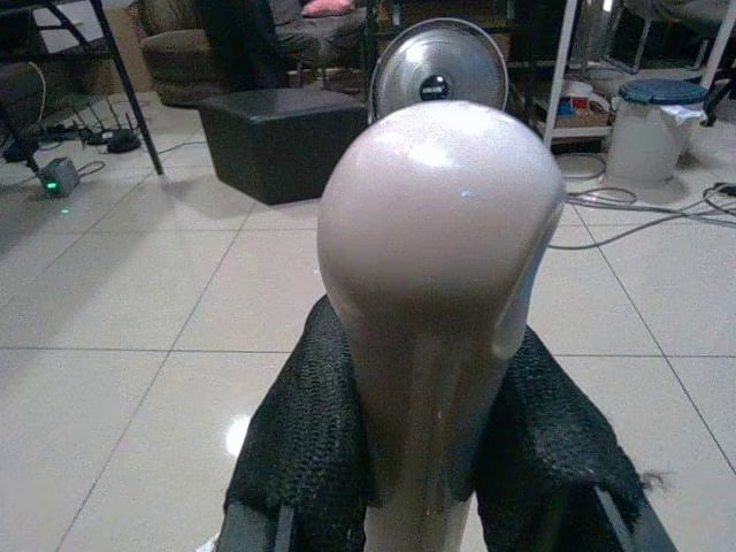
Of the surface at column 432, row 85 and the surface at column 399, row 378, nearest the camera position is the surface at column 399, row 378.
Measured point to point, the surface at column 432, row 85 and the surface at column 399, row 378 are 1426 mm apart.
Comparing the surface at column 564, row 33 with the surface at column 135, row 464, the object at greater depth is the surface at column 564, row 33.
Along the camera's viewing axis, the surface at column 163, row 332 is 1032 mm out.
